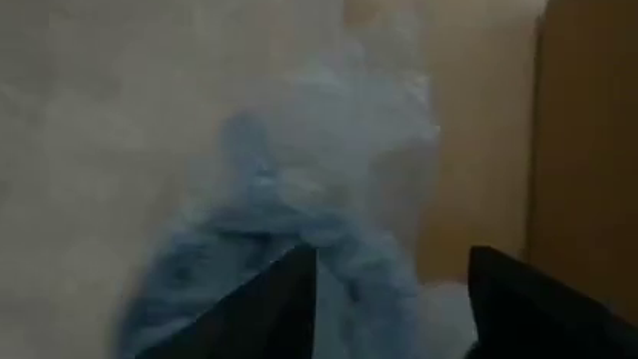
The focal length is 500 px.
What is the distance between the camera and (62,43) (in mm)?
238

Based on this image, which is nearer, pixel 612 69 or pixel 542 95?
pixel 612 69

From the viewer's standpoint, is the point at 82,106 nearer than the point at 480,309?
No

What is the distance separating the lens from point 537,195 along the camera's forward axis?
0.865 feet

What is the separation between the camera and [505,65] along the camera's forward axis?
285 mm

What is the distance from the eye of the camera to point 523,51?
28.8 cm

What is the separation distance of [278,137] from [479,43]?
0.425 ft

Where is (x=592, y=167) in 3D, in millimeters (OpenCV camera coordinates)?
(127, -5, 223)

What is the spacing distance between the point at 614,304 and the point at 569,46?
0.132 m

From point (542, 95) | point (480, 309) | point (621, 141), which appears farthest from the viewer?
point (542, 95)

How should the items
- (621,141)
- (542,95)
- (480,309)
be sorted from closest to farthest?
(480,309)
(621,141)
(542,95)

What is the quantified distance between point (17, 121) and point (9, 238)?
5.2 centimetres

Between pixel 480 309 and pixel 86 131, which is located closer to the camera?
pixel 480 309

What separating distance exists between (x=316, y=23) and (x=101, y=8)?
0.105 m

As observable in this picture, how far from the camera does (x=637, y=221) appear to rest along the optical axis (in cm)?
19.3

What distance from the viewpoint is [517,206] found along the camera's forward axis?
0.277 meters

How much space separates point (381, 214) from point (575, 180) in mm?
96

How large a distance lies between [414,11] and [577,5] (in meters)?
0.085

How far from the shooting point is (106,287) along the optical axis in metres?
0.231

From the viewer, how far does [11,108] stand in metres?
0.231

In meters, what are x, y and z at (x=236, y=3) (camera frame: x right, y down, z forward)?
(-0.041, -0.089, 0.257)

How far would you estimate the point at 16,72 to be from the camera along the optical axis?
23.3cm

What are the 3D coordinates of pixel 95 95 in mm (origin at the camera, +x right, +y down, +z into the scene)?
(-104, -39, 239)
